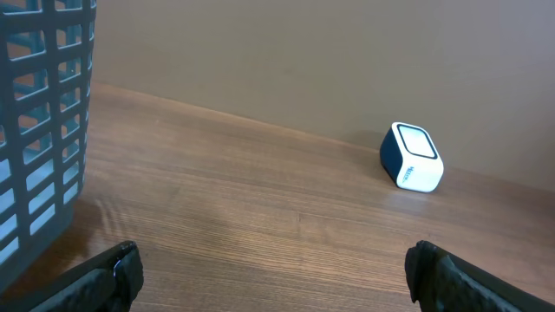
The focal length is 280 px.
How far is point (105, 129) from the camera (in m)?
0.439
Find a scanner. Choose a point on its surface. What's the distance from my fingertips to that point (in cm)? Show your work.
Where the fingertips would meet: pixel (275, 256), depth ≈ 9.5 cm
Scanner: pixel (412, 156), depth ≈ 51.5 cm
Forward = object depth − fingertip depth = 51.5 − 9.5 = 42.0 cm
Right of the fingertips ≈ 24.6 cm
Down from the fingertips ≈ -3.4 cm
Distance = √(forward² + right² + down²) = √(42.0² + 24.6² + (-3.4)²) = 48.8 cm
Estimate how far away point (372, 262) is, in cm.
34.6
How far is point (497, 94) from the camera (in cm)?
59.7
